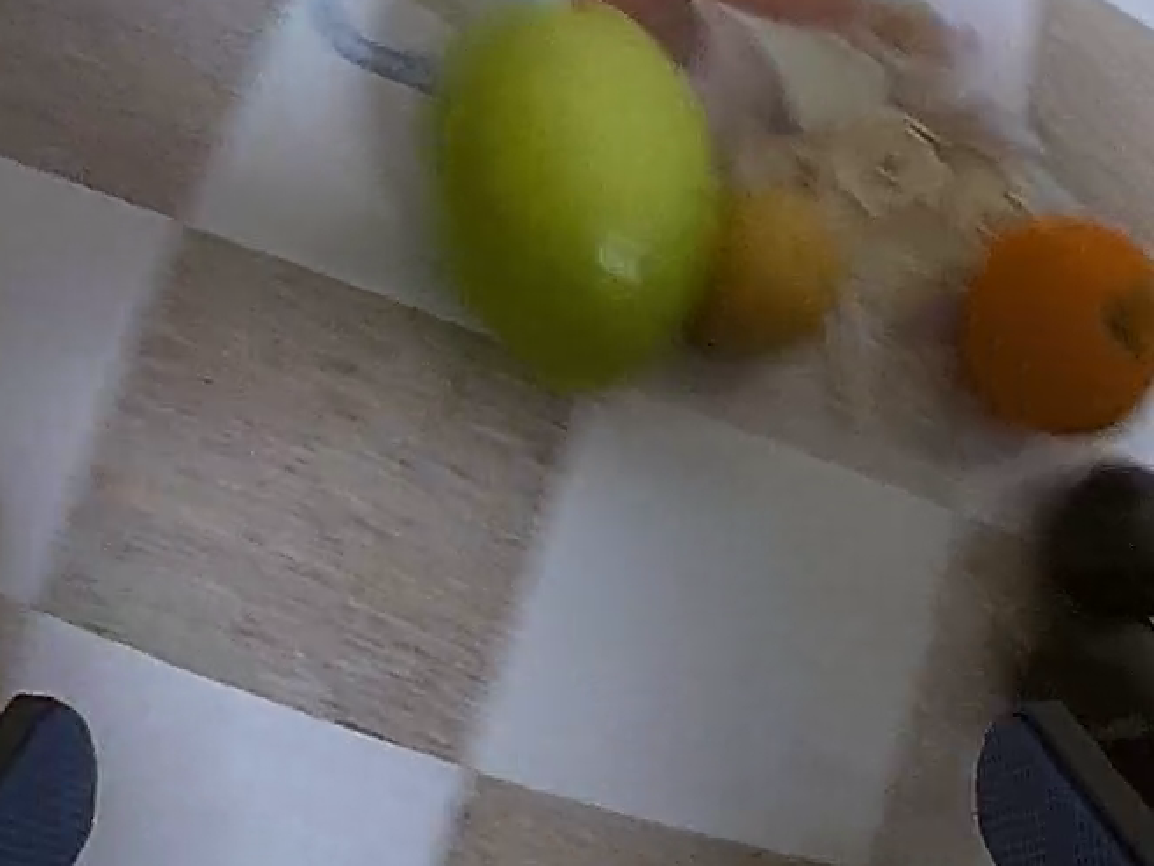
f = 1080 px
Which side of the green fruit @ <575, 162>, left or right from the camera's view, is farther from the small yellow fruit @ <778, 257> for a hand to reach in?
left
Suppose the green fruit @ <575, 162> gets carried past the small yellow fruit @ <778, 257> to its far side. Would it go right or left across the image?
right
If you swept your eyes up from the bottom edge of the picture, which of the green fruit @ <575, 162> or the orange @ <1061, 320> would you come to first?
the orange
